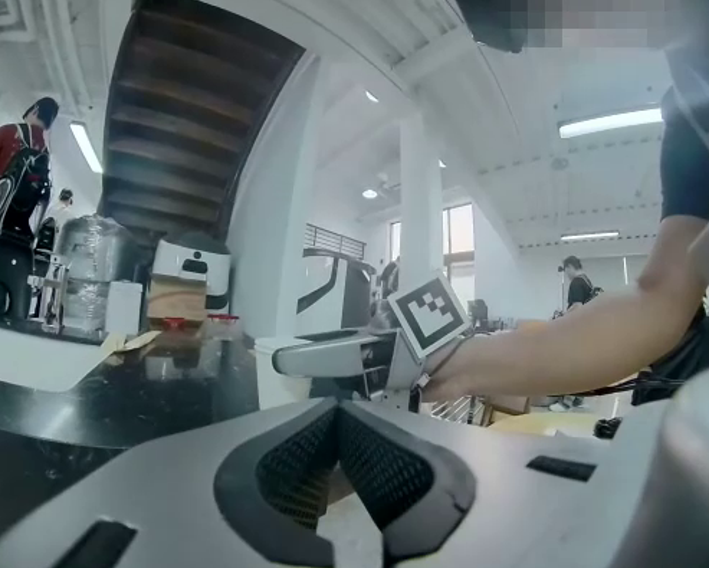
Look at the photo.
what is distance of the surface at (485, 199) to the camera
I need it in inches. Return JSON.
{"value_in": 115.3}

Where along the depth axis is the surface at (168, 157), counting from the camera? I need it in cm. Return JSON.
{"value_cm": 146.9}

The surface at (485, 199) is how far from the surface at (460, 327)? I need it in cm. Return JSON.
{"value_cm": 357.5}

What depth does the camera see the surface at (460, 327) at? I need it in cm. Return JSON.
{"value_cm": 20.1}

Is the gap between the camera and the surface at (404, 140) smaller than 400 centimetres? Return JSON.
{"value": true}

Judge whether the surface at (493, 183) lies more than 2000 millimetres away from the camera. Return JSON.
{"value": true}

